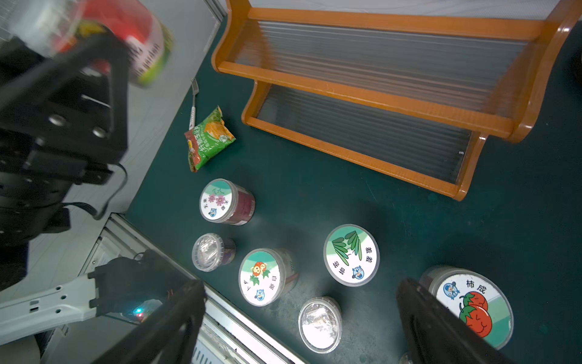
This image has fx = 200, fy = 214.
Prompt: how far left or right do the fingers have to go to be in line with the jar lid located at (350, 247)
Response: Looks like 7.9 cm to the right.

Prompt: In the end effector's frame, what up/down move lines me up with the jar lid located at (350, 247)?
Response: Move the gripper 14.3 cm down.

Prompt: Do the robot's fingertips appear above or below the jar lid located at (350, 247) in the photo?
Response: In the photo, the robot's fingertips are below the jar lid located at (350, 247).

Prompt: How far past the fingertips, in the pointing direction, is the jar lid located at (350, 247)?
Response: 17.5 cm in the pointing direction.

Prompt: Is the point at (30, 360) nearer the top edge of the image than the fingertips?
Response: No.

